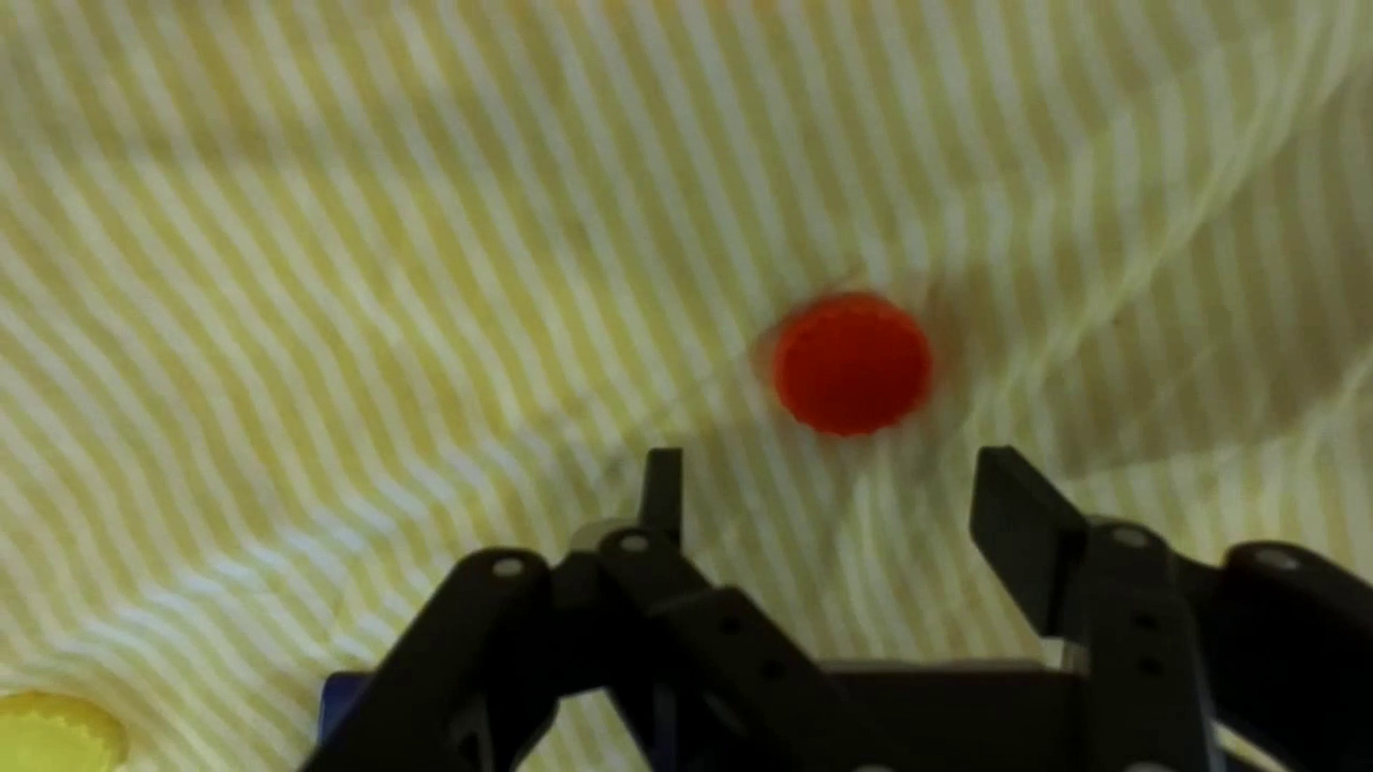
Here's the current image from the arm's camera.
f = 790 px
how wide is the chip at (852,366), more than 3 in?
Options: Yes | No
No
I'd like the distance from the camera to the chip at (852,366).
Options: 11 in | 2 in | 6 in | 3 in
6 in
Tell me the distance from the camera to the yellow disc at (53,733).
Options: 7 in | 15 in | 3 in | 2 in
7 in
